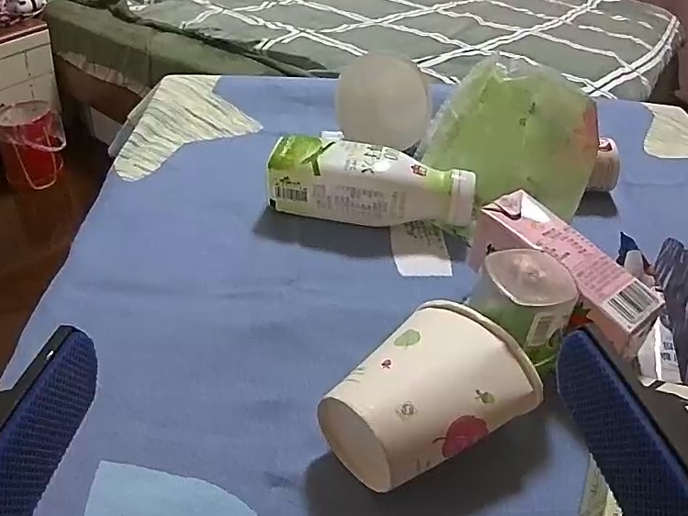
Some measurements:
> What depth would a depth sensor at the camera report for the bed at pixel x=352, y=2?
72.1 inches
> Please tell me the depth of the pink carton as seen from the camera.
11.4 inches
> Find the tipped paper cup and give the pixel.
x=430, y=406
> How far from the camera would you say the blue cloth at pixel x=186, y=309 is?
13.6 inches
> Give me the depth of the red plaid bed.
no red plaid bed in view
